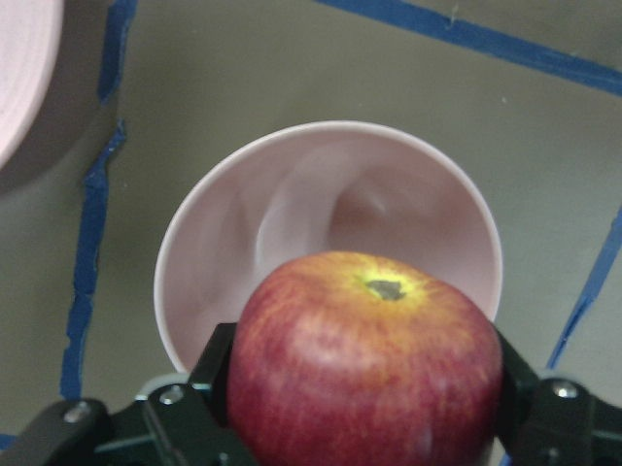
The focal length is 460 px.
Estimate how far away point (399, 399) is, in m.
0.098
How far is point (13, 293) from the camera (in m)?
0.202
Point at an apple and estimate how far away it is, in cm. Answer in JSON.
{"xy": [365, 364], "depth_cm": 10.1}
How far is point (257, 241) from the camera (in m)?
0.207
